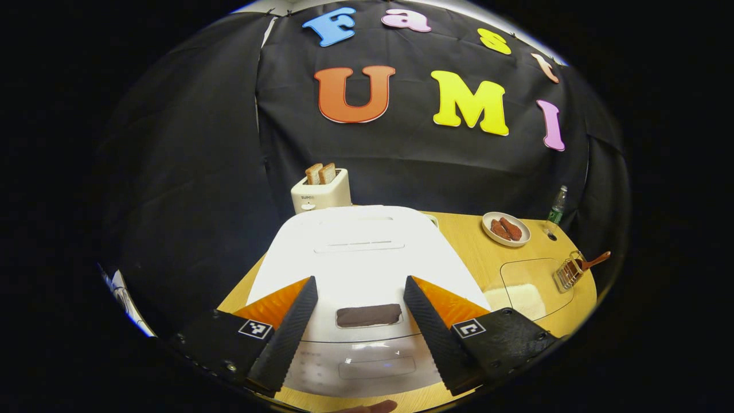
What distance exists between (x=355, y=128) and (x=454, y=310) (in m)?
0.657

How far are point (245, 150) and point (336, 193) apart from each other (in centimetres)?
46.6

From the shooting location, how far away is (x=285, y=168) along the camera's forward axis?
0.696 meters

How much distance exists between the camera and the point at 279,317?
8.4cm

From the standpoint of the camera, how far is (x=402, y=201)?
71.5cm

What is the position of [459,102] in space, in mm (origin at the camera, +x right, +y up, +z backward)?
(347, 452, -508)

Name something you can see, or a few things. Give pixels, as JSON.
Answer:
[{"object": "closed rice cooker", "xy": [367, 252]}]

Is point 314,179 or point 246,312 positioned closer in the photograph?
point 246,312

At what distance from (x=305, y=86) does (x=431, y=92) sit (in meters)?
0.475

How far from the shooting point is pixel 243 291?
33.4 centimetres

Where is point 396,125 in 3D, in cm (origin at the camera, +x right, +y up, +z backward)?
(10.9, 34.0, -58.7)

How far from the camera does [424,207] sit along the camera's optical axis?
2.360 ft

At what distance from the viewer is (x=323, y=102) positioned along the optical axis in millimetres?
563

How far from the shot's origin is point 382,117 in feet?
1.896

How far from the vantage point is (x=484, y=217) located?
1.724 feet

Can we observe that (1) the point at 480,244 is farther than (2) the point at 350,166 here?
No

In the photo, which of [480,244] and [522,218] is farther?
[522,218]

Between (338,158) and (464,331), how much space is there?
67.5 centimetres
